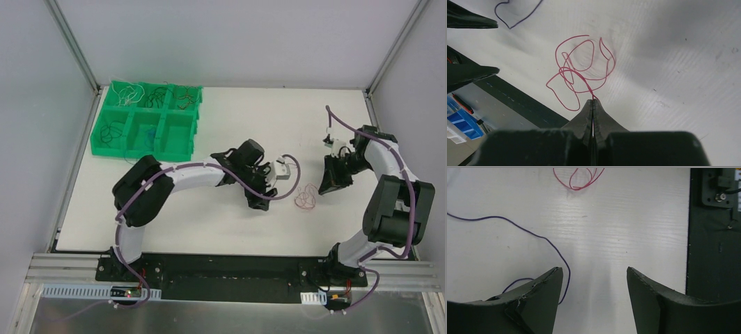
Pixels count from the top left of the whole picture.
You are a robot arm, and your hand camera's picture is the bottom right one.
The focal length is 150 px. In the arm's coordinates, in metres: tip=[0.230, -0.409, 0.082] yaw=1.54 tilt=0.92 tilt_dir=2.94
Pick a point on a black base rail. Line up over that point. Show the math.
Black base rail: at (714, 237)
Where the gripper would land: (584, 266)
Offset right in the image ≈ 0.225 m
Offset up in the image ≈ 0.047 m
Image right, in the arm's axes = (cos(yaw), sin(yaw)) = (cos(1.54), sin(1.54)) = (0.031, 1.000)
Image up, in the arm's axes = (-sin(yaw), cos(yaw)) = (-1.000, 0.031)
Move = offset right × image right + offset up × image up = 0.225 × (0.031, 1.000) + 0.047 × (-1.000, 0.031) = (-0.040, 0.226) m
Target = tip + move = (0.230, -0.409) + (-0.040, 0.226) = (0.190, -0.183) m
Distance to move = √((-0.040)² + 0.226²) = 0.230 m
Lined up already (within 0.02 m)? 0.230 ≥ 0.02, so no
